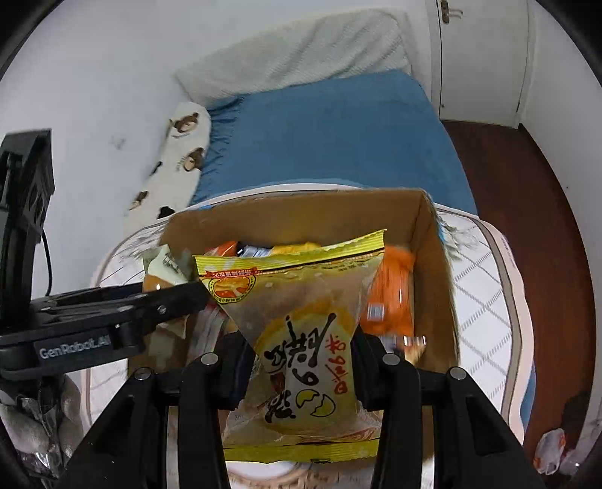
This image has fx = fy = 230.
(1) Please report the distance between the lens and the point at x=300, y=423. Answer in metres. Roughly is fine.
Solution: 0.09m
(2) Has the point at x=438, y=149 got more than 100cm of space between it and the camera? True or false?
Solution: false
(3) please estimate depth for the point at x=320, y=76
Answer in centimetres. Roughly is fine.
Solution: 107cm
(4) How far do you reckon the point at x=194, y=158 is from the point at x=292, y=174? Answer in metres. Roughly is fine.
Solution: 0.58m
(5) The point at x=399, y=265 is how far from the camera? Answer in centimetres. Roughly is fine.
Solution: 25cm
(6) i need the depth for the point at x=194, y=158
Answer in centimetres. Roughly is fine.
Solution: 104cm
